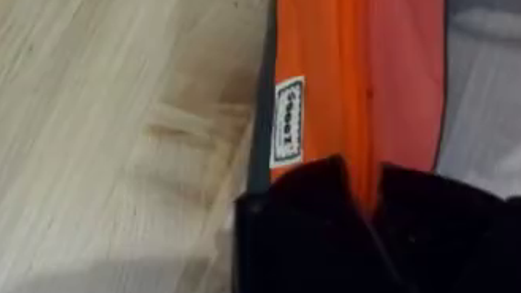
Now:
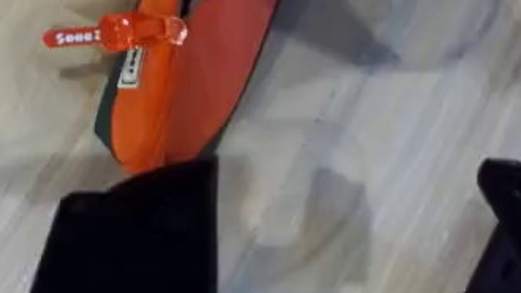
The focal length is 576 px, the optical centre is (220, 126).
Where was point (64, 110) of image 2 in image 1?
[175, 239]
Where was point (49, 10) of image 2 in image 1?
[139, 108]
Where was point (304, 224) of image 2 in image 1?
out of view
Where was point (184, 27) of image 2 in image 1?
moved
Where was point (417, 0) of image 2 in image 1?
out of view
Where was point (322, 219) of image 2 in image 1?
out of view
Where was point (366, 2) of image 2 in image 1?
out of view
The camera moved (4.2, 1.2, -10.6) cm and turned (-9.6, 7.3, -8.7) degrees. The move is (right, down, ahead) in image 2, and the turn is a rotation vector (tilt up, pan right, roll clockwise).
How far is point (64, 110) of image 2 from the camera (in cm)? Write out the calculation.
Same point in image 1: (175, 239)
Lens distortion: small
With the camera's turn undone = (175, 239) rotated by (9.6, -7.3, 8.7) degrees = (92, 129)
Shift in x = 92 - 64 = 28 px
Pixels from centre = 92 - 220 = -128 px
Depth = (focal length * move right - pixels from centre * move ahead) / shift = (576 * 4.2 - (-128) * (-10.6)) / 28 = (2419.2 - 1356.8) / 28 = 1062.4 / 28 = 37.9 cm
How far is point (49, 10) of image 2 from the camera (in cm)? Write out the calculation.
Same point in image 1: (139, 108)
Lens distortion: small
With the camera's turn undone = (139, 108) rotated by (9.6, -7.3, 8.7) degrees = (71, -10)
Shift in x = 71 - 49 = 22 px
Pixels from centre = 71 - 220 = -149 px
Depth = (focal length * move right - pixels from centre * move ahead) / shift = (576 * 4.2 - (-149) * (-10.6)) / 22 = (2419.2 - 1579.4) / 22 = 839.8 / 22 = 38.2 cm
